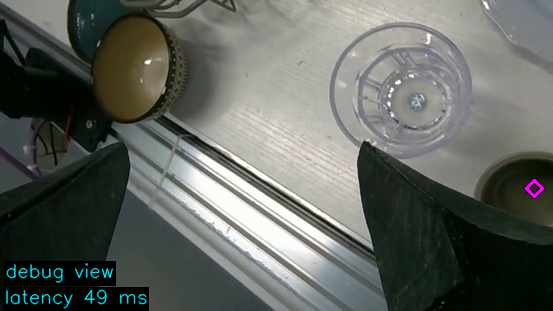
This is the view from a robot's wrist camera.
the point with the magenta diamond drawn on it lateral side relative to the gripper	right
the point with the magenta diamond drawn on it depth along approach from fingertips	5.0 centimeters
